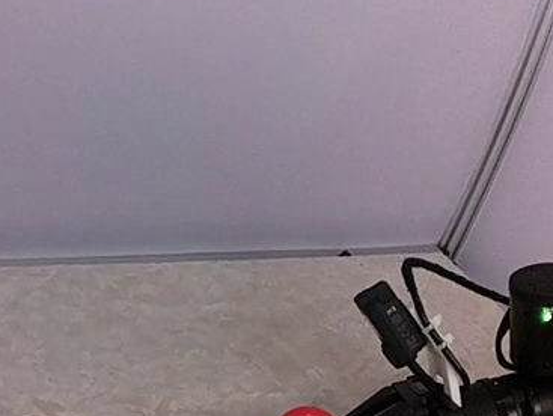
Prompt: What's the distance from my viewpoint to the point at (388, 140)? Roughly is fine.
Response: 30 inches from the camera.

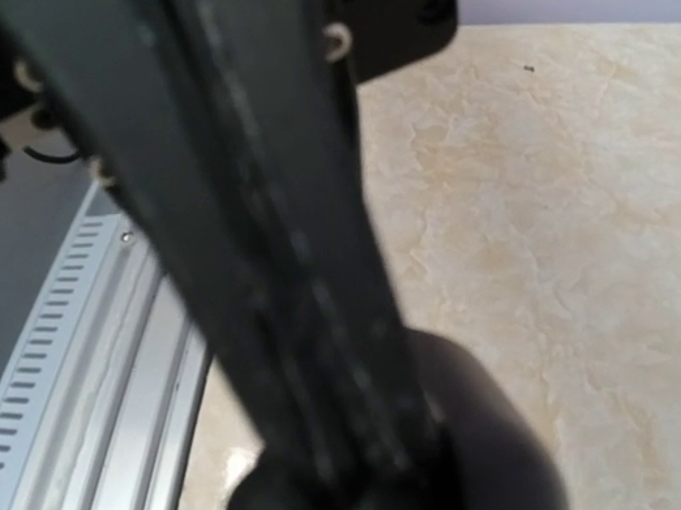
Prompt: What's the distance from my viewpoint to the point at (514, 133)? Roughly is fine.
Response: 20 inches from the camera.

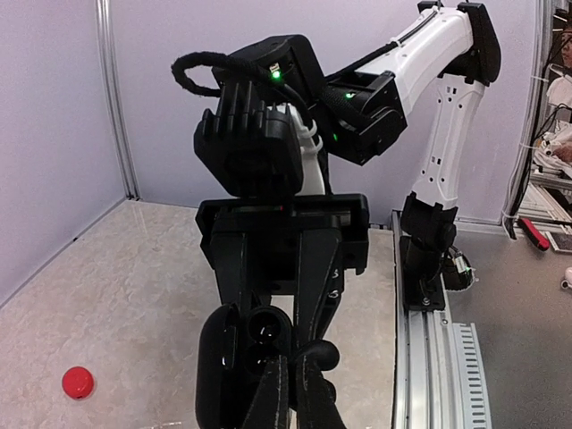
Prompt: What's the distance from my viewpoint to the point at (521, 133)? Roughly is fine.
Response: 21 inches from the camera.

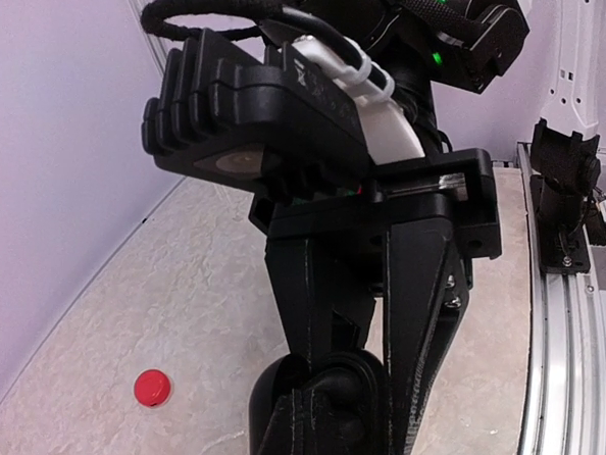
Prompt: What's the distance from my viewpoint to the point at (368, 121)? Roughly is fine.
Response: 4 inches from the camera.

